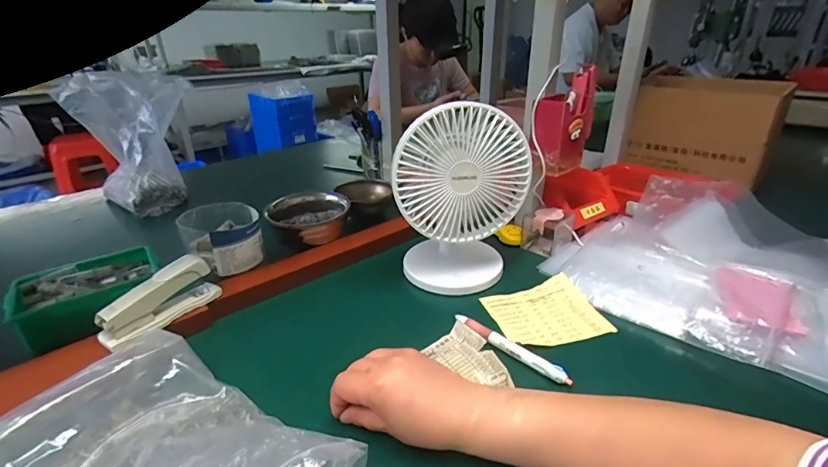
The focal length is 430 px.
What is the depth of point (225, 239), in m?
0.557
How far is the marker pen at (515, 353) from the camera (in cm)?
45.4
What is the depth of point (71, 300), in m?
0.490
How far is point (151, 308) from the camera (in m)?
0.455
